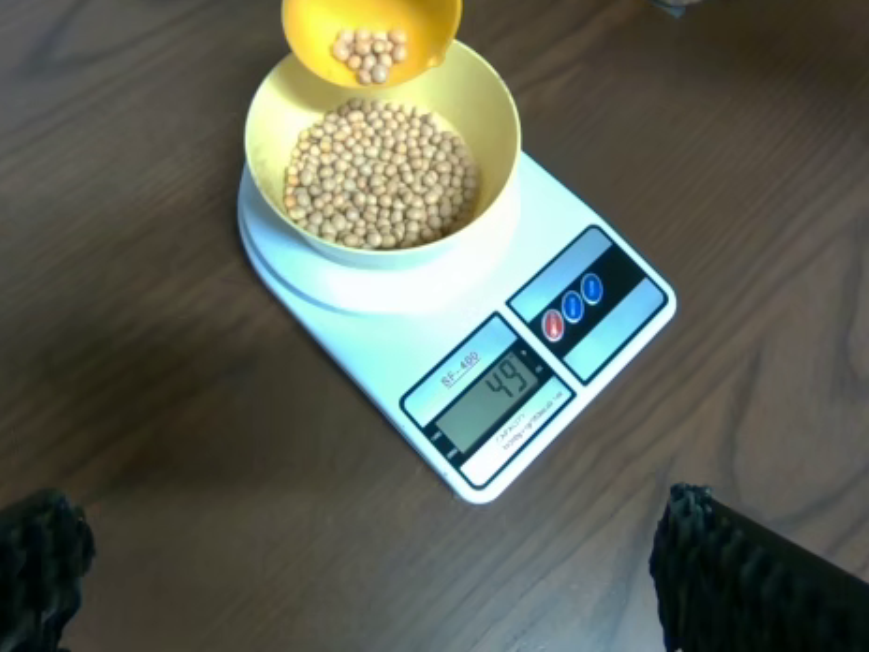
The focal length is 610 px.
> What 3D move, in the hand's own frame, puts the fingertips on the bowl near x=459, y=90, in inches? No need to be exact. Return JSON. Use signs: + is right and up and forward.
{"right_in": 2, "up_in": 2, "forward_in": 9}
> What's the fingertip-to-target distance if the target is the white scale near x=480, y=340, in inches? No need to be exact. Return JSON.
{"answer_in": 8}
